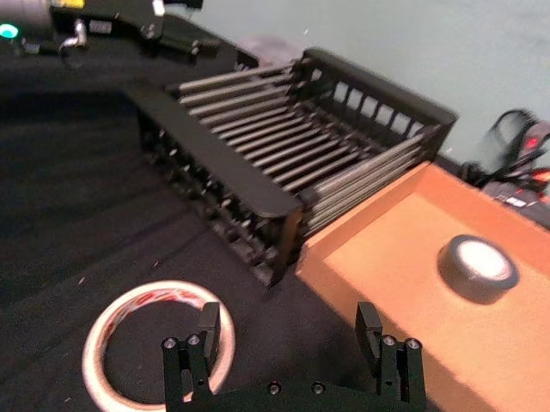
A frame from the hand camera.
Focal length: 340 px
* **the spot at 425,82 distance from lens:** 449 mm.
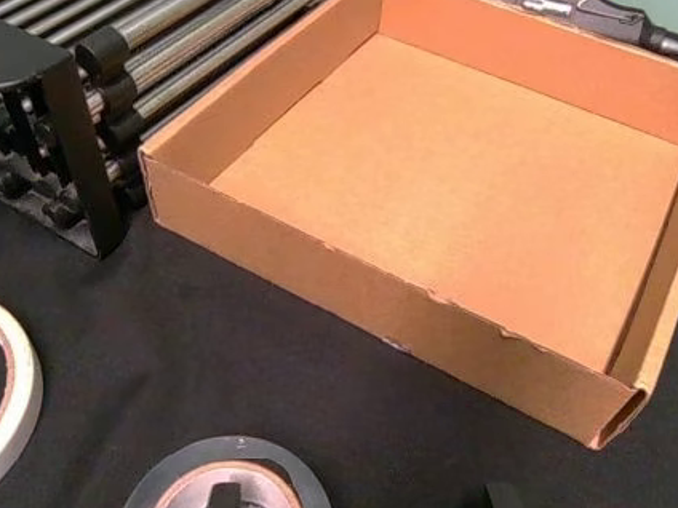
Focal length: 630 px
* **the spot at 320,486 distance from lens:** 186 mm.
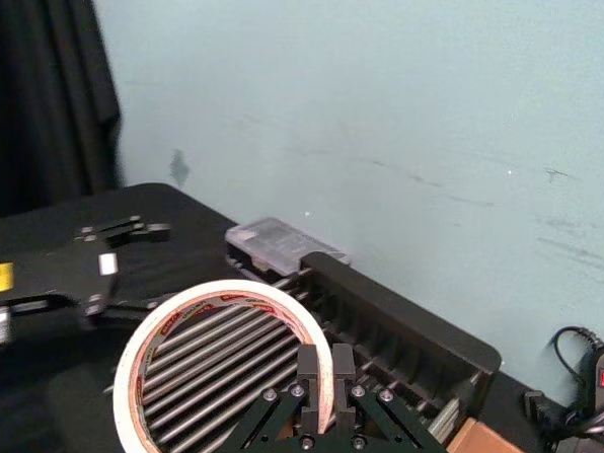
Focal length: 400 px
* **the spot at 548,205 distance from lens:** 334 mm.
